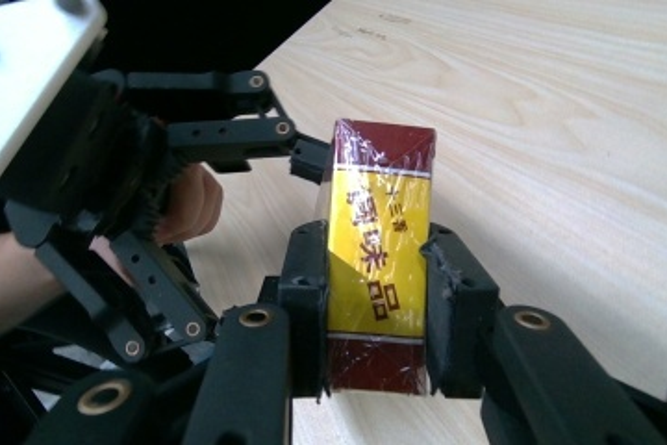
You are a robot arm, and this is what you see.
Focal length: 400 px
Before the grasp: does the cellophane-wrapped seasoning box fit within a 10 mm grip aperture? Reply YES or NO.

NO

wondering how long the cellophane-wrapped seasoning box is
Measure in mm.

60

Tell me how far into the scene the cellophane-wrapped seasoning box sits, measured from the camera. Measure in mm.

94

